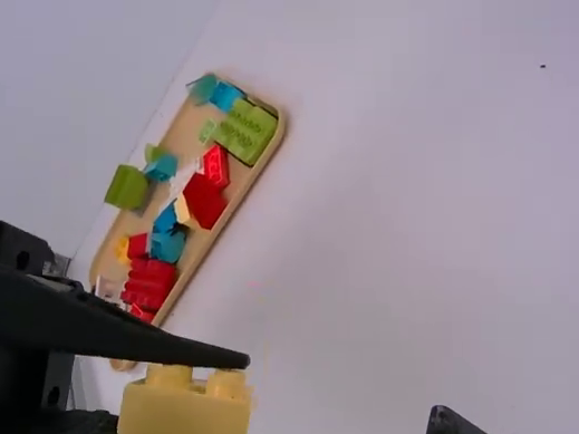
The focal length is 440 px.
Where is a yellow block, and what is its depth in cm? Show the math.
Location: (182, 428)
Endpoints: (120, 412), (248, 427)
Span in the image = sqrt((248 - 120)**2 + (427 - 412)**2) = 129 px
Real span ~ 3.3 cm
Depth = focal length * real span / span in the image = 440 * 3.3 / 129 = 11.3 cm
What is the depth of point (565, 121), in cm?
26.7
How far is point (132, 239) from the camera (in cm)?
59.0
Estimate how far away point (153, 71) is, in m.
0.747
